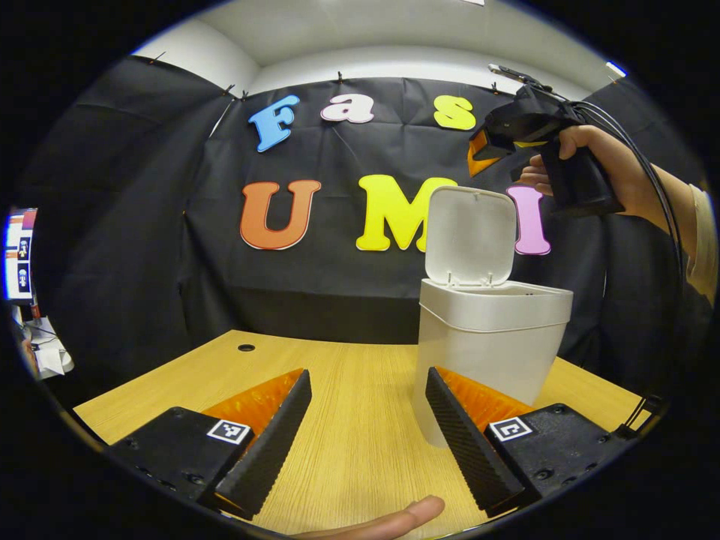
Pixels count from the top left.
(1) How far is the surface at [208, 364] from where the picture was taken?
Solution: 43.8 centimeters
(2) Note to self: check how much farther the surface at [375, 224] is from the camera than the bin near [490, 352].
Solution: 52.3 centimeters
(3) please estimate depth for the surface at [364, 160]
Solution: 74.8 centimeters
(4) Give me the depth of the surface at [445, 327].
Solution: 25.5 centimeters
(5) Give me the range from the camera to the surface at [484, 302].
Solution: 20.9 centimeters
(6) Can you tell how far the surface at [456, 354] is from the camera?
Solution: 22.8 centimeters
